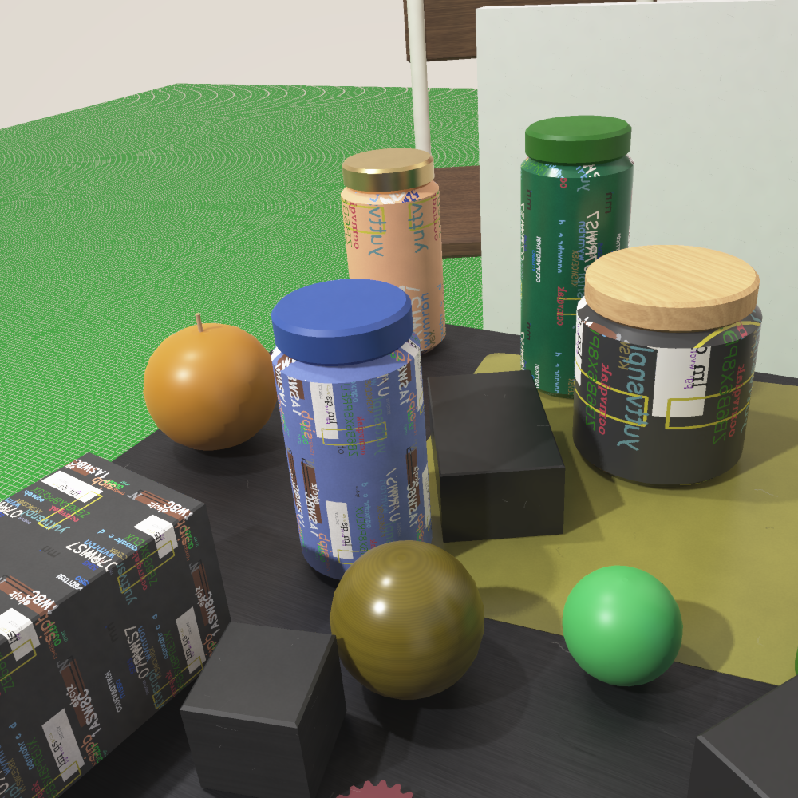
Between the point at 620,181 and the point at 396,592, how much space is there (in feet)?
0.860

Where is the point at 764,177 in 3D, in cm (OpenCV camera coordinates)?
(32.1, -19.4, 74.7)

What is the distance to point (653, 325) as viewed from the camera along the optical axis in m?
0.380

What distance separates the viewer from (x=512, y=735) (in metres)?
0.300

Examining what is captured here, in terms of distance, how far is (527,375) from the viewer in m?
0.452

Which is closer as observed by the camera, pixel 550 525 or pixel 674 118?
pixel 550 525

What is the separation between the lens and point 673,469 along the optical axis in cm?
40.9

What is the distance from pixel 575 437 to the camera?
1.464 ft

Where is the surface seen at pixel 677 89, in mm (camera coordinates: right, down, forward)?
(245, -272, 748)

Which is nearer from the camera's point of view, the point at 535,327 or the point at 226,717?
the point at 226,717

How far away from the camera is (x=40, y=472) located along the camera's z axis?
1.611 meters

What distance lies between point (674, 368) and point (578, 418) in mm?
66

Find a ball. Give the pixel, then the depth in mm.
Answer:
(622, 626), 293 mm

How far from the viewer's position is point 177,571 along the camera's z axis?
0.310m

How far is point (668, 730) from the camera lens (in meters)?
0.297

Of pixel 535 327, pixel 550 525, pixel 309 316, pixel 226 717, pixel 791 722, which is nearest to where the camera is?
pixel 791 722

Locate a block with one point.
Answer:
[494, 458]

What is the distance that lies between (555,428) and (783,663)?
0.186m

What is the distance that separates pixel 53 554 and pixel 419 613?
127 mm
